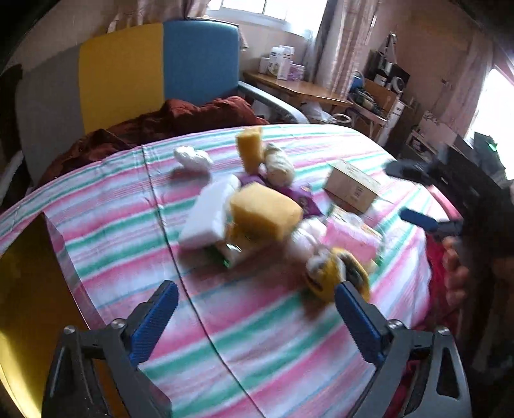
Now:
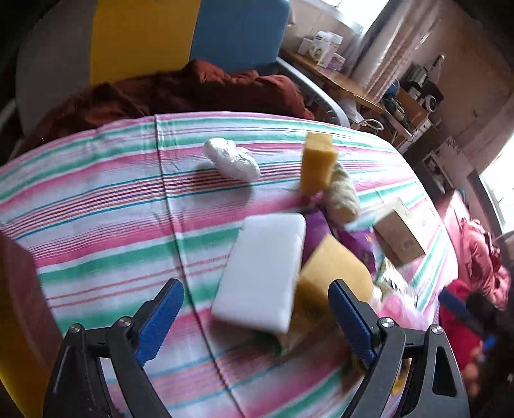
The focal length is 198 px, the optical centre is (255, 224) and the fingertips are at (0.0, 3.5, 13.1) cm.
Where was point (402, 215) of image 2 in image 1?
[343, 169]
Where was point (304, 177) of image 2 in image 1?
[242, 158]
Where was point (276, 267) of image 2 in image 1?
[214, 202]
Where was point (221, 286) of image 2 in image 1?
[185, 226]
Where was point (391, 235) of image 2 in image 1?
[340, 190]
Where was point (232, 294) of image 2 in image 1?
[189, 227]
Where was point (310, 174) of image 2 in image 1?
[245, 155]
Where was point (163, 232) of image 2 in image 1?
[151, 206]
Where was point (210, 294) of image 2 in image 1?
[179, 234]
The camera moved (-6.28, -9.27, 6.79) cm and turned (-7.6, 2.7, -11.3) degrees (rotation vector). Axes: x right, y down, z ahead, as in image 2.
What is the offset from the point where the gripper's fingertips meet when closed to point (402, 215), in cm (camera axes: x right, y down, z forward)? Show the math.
In image 1: (343, 169)
Lens distortion: too large to triangulate
Depth by eye: about 23.5 cm
Right of the camera: about 21.8 cm
Down from the camera: about -1.4 cm
From the fingertips = (right, down, depth) - fingertips = (21.8, -1.4, 23.5) - (0.0, 3.5, 13.1) = (21.8, -4.9, 10.4) cm
Between the fingers? no
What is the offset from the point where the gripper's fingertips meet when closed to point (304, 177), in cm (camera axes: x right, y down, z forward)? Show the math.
In image 1: (242, 158)
Lens distortion: small
Without the rotation = (242, 158) rotated by (7.6, -2.7, 11.3) degrees = (248, 125)
Disparity in x = 248 - 304 = -56 px
Pixels from centre = 248 - 255 = -7 px
Depth = (focal length * move right - pixels from centre * move ahead) / disparity = (198 * (-6.28) - (-7) * 6.79) / (-56) = (-1243.44 - (-47.53)) / (-56) = -1195.91 / (-56) = 21.4 cm
Right of the camera: about 5.5 cm
Down from the camera: about -5.3 cm
From the fingertips = (right, down, depth) - fingertips = (5.5, -5.3, 21.4) - (0.0, 3.5, 13.1) = (5.5, -8.8, 8.3) cm
Between the fingers? no
